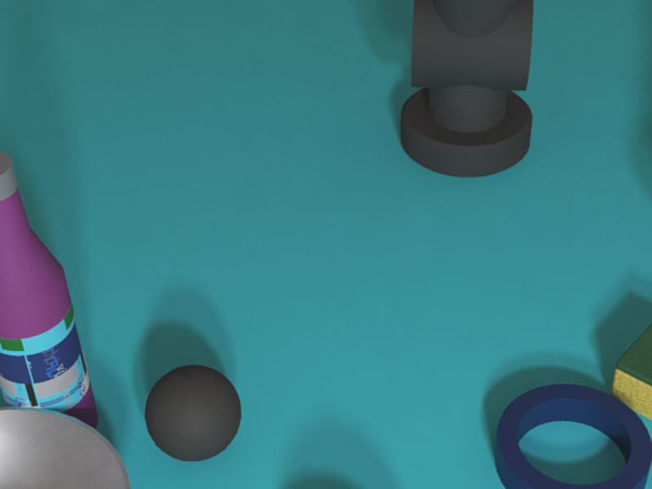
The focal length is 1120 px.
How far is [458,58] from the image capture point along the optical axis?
0.969 metres

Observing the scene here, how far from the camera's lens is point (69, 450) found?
754 mm

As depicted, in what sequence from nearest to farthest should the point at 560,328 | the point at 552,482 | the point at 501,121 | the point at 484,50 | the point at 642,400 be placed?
the point at 552,482 < the point at 642,400 < the point at 560,328 < the point at 484,50 < the point at 501,121

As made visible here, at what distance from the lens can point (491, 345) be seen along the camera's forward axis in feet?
2.836

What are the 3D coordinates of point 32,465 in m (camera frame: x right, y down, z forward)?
(-0.200, 0.151, 0.762)

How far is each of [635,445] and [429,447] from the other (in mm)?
140

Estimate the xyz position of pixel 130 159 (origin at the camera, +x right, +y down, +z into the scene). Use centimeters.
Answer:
(-18.7, -8.2, 107.3)

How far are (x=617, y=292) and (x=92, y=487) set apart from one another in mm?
443

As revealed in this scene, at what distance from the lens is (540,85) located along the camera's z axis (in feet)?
3.787

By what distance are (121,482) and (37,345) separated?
4.12 inches

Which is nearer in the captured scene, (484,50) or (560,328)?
(560,328)

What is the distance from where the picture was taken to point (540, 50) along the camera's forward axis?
3.968 feet

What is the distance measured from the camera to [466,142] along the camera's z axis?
40.04 inches

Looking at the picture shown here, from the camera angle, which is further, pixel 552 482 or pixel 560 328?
pixel 560 328

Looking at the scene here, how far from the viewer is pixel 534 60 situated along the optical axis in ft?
3.913

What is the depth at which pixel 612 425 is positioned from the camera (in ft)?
2.563

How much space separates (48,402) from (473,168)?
453 millimetres
